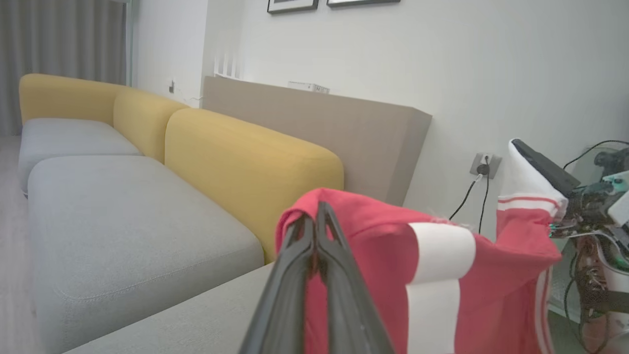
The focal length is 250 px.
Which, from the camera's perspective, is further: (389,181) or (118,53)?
(118,53)

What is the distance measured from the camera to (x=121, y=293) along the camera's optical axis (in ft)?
1.77

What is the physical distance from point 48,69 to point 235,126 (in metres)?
2.90

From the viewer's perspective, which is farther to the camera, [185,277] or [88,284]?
[185,277]

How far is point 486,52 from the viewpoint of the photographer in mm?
1008

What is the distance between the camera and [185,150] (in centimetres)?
133.7

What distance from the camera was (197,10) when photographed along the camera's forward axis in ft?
5.88

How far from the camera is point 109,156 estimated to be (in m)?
1.29

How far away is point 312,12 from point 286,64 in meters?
0.34

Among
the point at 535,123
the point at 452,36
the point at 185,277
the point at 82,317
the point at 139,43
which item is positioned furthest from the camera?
the point at 139,43

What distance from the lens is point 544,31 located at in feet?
2.93

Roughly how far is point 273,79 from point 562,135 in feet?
5.17

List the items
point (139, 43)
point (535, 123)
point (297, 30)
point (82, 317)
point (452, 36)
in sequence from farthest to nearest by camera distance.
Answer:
point (139, 43)
point (297, 30)
point (452, 36)
point (535, 123)
point (82, 317)

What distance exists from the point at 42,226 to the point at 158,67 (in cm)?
211.9

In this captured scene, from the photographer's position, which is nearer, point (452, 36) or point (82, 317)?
point (82, 317)

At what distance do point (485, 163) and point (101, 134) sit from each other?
2.40m

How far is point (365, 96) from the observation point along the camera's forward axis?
1345 mm

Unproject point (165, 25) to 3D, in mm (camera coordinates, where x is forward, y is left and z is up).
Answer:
(2172, 1330, 1356)

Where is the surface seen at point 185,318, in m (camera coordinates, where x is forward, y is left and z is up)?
(0.464, 0.257, -0.282)

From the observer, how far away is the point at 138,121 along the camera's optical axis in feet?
5.80

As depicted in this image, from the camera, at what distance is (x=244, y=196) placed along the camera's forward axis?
997mm

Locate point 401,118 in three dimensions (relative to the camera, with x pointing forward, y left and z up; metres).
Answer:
(0.979, -0.343, 0.230)

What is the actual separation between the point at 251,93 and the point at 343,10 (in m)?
0.70
